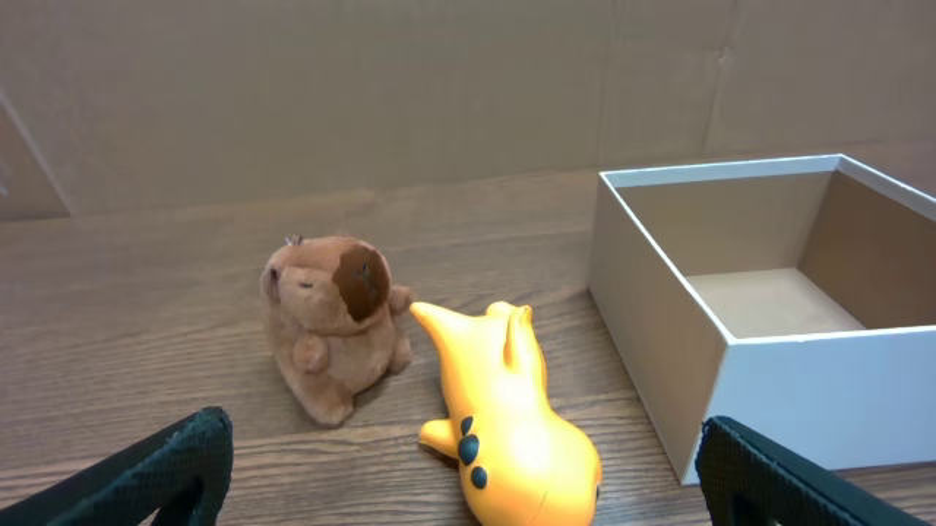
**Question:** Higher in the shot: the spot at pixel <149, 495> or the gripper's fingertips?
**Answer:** the gripper's fingertips

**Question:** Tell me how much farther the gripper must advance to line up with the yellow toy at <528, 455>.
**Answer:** 0.074 m

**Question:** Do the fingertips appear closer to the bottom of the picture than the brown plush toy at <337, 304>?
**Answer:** yes

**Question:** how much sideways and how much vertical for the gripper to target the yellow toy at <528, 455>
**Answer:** right: 0.026 m / down: 0.088 m

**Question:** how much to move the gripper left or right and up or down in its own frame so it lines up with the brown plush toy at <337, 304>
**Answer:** left: 0.072 m / down: 0.061 m

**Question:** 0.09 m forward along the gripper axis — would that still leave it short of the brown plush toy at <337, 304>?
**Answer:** yes

